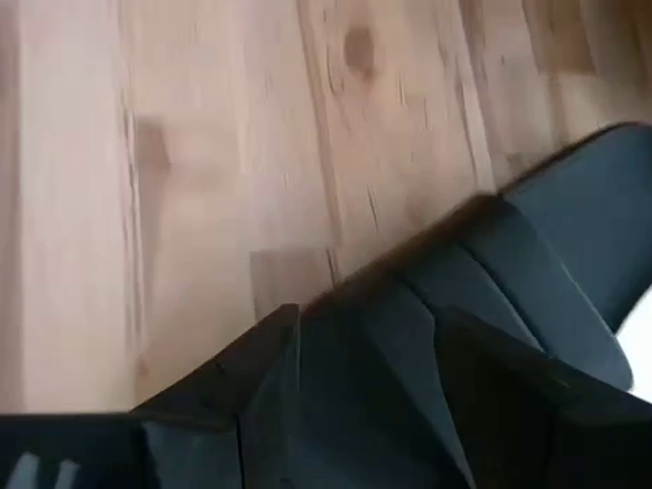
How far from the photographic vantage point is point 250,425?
0.199ft

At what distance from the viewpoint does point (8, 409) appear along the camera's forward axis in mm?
164

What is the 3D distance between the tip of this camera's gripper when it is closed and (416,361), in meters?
0.050

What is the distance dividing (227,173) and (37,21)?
0.107 meters

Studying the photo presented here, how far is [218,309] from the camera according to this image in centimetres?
18.9

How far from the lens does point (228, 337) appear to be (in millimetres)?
188

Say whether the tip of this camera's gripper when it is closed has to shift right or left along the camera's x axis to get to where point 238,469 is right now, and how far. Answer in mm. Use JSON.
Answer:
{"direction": "left", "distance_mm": 23}

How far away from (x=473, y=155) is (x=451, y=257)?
0.101 metres

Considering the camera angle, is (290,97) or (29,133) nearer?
(29,133)

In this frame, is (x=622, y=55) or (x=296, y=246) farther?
(x=622, y=55)

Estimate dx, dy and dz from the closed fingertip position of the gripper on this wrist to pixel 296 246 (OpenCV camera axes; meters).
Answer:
(-0.025, -0.018, 0.093)

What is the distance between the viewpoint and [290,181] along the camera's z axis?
0.208 metres

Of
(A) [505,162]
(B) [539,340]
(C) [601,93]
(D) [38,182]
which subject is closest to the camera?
(B) [539,340]

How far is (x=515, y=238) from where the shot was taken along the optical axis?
6.13 inches

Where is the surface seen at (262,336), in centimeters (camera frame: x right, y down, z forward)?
(-1.2, 1.7, 8.3)

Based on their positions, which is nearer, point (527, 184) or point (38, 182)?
point (38, 182)

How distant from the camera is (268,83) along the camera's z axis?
21.5 cm

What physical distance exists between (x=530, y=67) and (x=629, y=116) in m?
0.072

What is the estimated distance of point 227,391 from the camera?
0.208 feet

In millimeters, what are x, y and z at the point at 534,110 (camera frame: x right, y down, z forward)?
(120, -77, 250)

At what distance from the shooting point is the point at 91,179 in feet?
0.614

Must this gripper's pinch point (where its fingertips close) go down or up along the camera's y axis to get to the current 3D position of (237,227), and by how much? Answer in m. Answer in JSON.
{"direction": "up", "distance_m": 0.026}

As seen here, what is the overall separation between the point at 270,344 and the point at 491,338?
41 millimetres

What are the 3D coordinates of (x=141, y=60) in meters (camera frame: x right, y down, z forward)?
(-0.084, -0.084, 0.203)

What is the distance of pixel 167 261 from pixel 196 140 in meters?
0.057

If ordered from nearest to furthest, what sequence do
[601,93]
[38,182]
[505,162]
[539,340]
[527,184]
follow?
1. [539,340]
2. [38,182]
3. [527,184]
4. [505,162]
5. [601,93]

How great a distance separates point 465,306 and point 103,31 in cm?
19.7
